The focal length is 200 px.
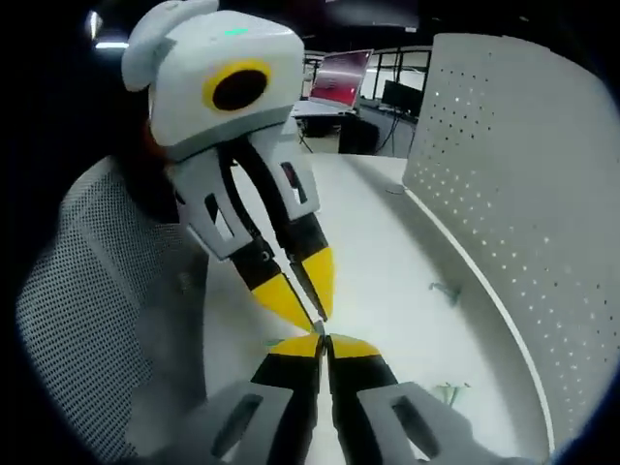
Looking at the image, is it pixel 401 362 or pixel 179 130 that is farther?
pixel 401 362

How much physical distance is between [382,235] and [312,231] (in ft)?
0.68

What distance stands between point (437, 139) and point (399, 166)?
24.7 cm

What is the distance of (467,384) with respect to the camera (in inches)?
5.28

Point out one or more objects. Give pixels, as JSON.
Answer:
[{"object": "white perforated mounting plate", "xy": [513, 174]}, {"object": "hook", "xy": [319, 329]}]

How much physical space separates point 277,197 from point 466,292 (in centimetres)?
27.8

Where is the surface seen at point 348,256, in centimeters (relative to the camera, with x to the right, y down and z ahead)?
(3.4, 2.4, 26.4)

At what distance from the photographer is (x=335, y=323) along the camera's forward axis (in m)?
0.19

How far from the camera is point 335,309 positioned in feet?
0.67

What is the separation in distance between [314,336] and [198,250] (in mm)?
219

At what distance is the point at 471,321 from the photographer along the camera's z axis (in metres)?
0.20

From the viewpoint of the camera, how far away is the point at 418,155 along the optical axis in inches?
14.10

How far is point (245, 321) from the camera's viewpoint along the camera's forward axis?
0.599ft

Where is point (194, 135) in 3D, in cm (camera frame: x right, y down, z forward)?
(-5.7, -4.5, 6.9)

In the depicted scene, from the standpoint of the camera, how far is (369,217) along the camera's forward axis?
1.095 ft

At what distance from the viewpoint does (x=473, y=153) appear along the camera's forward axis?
9.15 inches

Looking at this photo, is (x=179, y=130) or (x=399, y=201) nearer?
(x=179, y=130)

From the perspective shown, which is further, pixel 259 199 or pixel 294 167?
pixel 259 199
